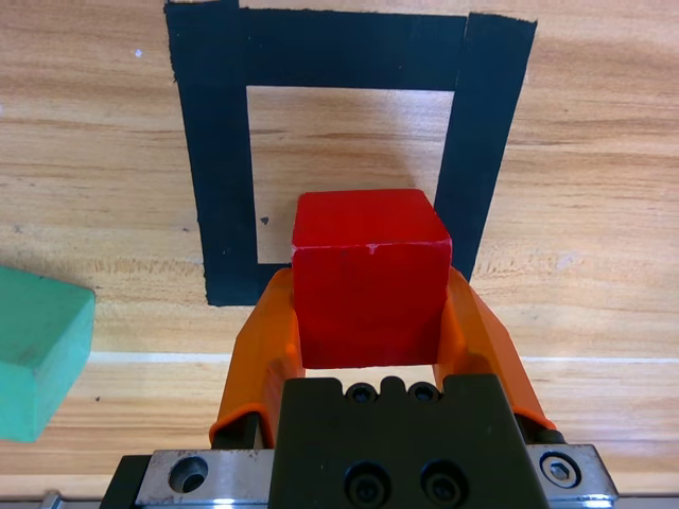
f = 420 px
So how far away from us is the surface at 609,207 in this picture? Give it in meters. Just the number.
0.147
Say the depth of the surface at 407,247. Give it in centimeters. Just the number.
10.5
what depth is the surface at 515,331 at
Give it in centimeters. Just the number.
17.7
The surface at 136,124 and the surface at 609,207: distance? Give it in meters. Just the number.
0.161
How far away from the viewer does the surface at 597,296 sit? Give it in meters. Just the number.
0.168
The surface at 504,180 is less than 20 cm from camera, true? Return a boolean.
true
